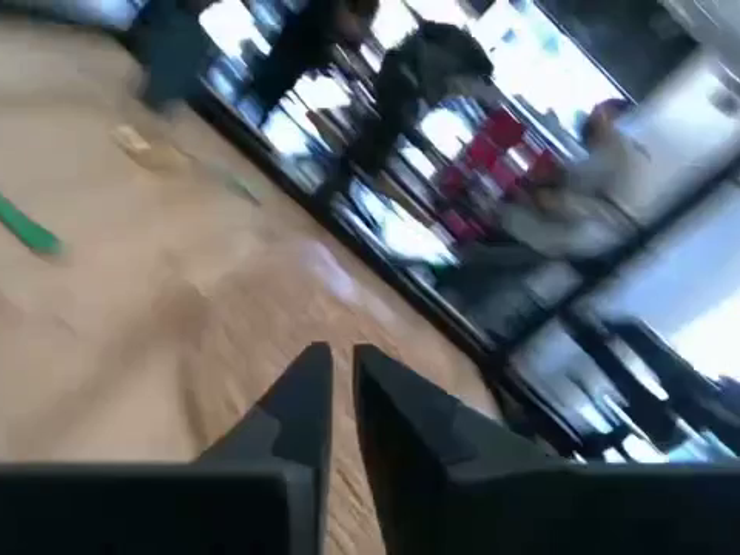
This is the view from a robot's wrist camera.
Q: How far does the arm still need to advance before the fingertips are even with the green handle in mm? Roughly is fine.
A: Roughly 195mm
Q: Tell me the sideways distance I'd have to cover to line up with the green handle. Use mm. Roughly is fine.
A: Left: 172mm
